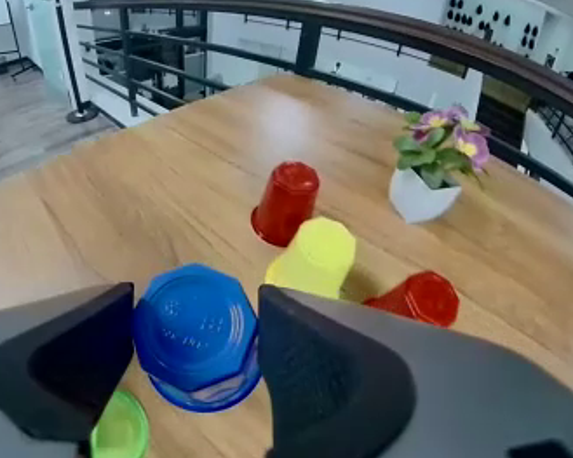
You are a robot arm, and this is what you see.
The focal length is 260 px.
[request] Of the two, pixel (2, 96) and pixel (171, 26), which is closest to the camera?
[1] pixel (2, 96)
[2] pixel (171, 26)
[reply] 1
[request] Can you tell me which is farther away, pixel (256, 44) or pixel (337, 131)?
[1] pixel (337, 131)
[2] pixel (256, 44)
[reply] 2
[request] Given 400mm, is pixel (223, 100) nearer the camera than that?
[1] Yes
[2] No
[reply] 2
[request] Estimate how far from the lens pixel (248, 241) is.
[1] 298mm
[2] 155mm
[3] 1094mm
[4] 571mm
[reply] 1
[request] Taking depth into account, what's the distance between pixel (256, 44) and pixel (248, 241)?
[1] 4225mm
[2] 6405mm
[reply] 2
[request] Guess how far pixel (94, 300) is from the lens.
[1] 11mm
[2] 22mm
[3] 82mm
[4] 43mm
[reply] 3
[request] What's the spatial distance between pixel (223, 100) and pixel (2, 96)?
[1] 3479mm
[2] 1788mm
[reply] 1
